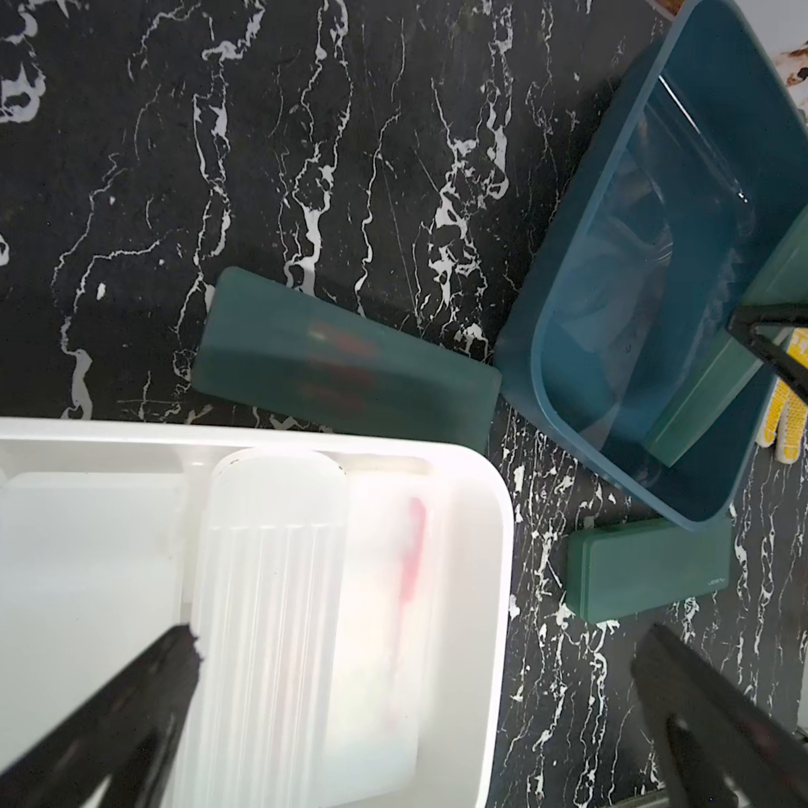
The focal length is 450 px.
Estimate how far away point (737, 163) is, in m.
0.438
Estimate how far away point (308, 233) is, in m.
0.289
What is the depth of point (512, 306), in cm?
36.1
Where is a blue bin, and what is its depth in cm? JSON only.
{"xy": [701, 172], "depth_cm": 44.3}
